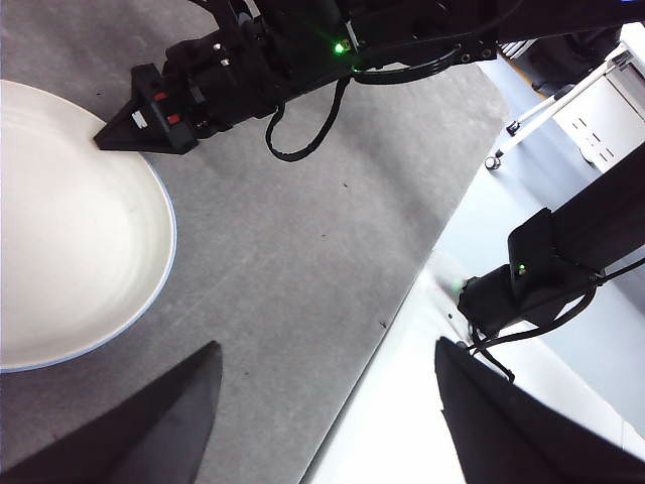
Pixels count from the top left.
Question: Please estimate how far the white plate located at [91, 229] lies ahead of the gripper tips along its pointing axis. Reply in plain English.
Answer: About 20.4 centimeters along the axis.

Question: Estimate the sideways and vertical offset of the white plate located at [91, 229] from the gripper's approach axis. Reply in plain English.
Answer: Move the gripper 17.1 centimeters left and 3.5 centimeters down.

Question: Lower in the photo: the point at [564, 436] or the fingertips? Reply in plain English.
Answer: The point at [564, 436] is lower in the photo.

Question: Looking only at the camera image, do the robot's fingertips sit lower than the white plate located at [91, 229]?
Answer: Yes.

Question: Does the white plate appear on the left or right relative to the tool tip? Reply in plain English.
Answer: Left, I think.

